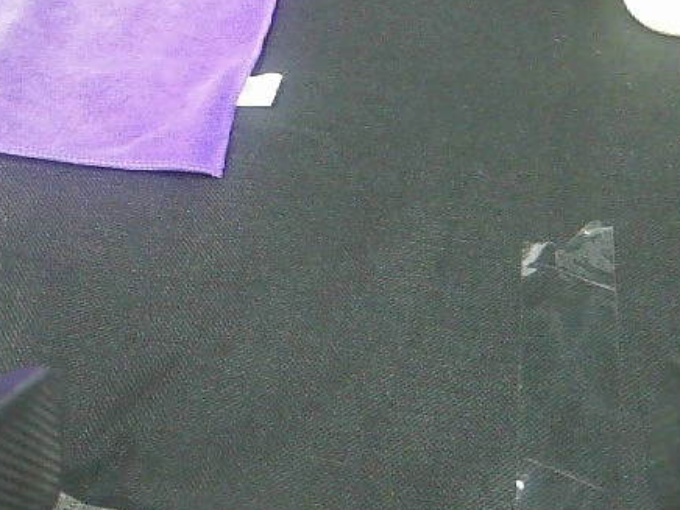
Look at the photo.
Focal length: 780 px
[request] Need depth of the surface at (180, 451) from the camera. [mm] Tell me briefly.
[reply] Depth: 340 mm.
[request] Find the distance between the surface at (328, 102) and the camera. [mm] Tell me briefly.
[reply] Roughly 436 mm from the viewpoint.
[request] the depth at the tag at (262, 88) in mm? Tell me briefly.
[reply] 443 mm or so.
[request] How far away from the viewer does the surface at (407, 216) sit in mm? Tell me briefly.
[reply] Around 397 mm.
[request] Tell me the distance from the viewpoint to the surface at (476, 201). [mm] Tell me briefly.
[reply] Roughly 401 mm.
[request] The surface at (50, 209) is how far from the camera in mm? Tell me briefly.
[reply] 403 mm from the camera.
